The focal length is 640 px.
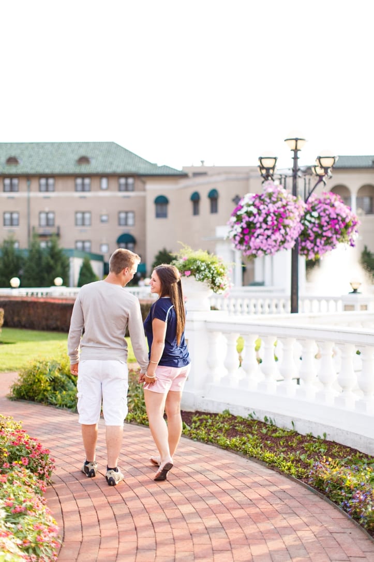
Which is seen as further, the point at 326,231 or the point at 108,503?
the point at 326,231

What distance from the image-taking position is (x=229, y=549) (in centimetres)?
422

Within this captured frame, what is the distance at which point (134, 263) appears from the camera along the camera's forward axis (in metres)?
5.63

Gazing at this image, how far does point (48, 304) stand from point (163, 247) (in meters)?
39.3

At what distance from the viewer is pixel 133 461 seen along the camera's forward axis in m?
6.27

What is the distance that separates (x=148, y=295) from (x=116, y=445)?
23024 millimetres

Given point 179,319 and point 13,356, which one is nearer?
point 179,319

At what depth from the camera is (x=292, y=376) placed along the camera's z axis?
24.7 ft

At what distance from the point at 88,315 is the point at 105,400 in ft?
2.48

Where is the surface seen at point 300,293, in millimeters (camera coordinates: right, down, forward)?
(4440, 487, 24922)

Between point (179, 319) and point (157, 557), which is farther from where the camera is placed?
point (179, 319)

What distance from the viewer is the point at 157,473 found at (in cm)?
561

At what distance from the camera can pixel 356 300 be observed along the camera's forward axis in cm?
1731

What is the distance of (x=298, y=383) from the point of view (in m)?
11.8

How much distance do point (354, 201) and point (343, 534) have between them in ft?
182

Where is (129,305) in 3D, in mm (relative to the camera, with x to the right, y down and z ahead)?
(-500, 214, 5484)

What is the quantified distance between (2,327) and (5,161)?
44.1 metres

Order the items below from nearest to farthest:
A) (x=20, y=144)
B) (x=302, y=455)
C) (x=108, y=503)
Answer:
(x=108, y=503) < (x=302, y=455) < (x=20, y=144)

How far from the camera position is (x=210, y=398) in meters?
8.49

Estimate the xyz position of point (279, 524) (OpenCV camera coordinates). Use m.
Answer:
(0.68, 1.78, 4.66)

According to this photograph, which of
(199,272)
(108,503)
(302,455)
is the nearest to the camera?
(108,503)

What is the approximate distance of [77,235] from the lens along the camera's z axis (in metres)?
63.5

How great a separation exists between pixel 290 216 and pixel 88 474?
25.9 ft
